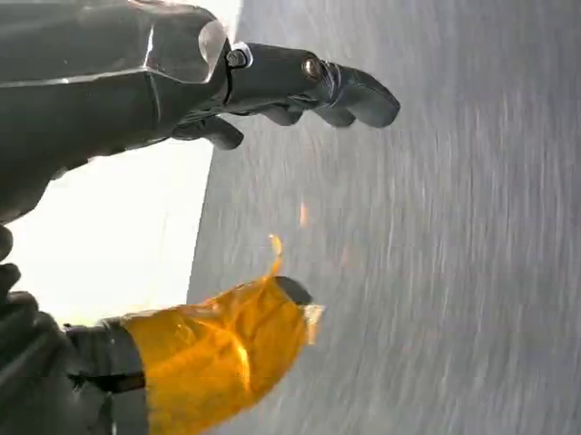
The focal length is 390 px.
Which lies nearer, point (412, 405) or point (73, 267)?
point (412, 405)

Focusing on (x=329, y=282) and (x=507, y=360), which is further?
(x=329, y=282)

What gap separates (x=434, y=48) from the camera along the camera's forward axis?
2.530 ft

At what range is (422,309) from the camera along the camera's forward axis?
65.9 cm

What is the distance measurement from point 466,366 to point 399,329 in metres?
0.129

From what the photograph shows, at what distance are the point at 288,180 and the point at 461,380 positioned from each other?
0.656 metres

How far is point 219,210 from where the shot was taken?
1352 mm

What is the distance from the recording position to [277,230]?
3.479 feet

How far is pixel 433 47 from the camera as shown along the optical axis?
774 millimetres

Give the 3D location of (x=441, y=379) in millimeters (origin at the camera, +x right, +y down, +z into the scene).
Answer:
(235, 253, 603)

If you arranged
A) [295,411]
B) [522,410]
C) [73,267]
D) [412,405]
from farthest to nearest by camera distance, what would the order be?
[73,267]
[295,411]
[412,405]
[522,410]

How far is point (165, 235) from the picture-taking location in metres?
1.412

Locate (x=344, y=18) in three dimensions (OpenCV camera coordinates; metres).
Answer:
(0.142, -0.528, 1.027)

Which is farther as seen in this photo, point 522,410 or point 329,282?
point 329,282

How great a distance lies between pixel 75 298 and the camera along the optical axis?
1.256 meters

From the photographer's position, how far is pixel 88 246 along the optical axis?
127.3cm

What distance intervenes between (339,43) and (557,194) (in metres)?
0.682

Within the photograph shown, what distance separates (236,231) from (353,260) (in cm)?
52.1

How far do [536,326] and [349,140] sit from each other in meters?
0.546

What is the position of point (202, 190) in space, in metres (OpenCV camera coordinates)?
(-0.334, -0.102, 1.478)

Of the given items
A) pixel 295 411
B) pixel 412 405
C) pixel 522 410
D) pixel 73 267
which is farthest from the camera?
pixel 73 267

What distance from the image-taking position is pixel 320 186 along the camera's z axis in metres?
0.956

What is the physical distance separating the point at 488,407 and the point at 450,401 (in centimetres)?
5.8
